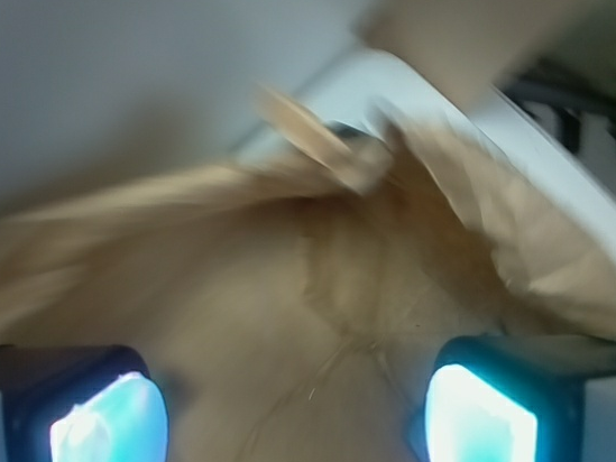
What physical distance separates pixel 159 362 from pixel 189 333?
0.020 meters

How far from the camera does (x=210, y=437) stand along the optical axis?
0.173 metres

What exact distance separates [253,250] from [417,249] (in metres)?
0.090

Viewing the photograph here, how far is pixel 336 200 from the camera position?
0.204 m

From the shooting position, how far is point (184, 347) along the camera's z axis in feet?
0.590

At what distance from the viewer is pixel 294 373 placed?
186mm

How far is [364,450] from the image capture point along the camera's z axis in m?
0.182

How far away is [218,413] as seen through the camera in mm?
176

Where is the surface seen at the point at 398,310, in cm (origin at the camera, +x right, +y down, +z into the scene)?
(4.9, 4.2, 20.1)

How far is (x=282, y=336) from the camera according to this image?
18.9cm

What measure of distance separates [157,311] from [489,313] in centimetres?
17.8

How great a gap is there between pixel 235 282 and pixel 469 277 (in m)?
0.129

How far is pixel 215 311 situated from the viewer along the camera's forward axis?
18.6 cm

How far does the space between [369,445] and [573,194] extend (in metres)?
0.199

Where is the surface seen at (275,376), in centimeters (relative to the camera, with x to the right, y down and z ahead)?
(-1.6, 7.4, 18.4)

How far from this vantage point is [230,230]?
0.193m

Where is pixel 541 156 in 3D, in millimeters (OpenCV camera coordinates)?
(149, -48, 239)

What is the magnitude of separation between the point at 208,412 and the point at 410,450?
104 millimetres
